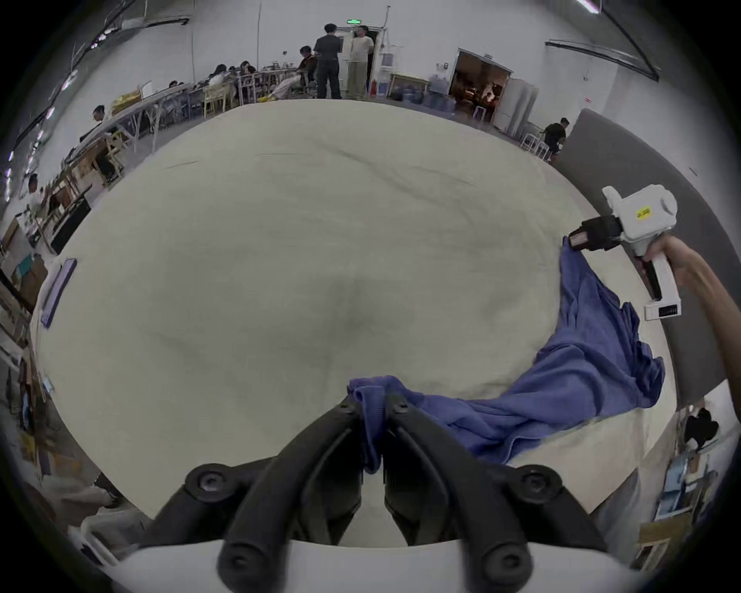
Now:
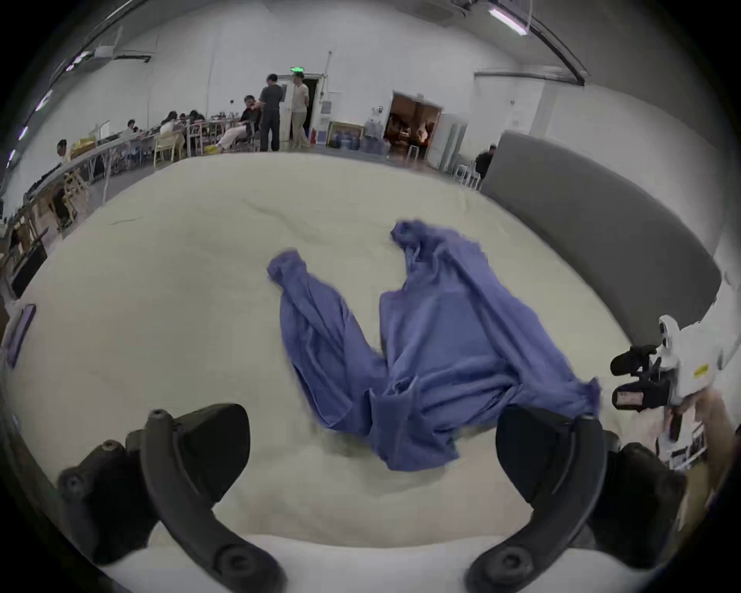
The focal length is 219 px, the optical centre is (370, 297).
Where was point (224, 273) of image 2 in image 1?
[296, 212]
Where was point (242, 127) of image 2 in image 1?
[297, 77]
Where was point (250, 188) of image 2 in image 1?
[317, 129]
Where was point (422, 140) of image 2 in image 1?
[488, 102]
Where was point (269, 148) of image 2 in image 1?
[327, 96]
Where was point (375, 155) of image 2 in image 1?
[439, 111]
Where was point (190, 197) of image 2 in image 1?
[249, 137]
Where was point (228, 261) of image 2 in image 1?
[300, 200]
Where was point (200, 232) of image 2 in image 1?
[265, 170]
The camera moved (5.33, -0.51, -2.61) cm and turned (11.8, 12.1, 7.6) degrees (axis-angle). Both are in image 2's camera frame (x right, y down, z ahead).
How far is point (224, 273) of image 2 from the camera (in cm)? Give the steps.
Same point in image 1: (296, 212)
Lens distortion: too large to triangulate
Depth by eye ~ 27.5 cm
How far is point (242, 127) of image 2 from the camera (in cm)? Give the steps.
Same point in image 1: (297, 77)
Lens distortion: too large to triangulate
Depth by eye ~ 285.3 cm
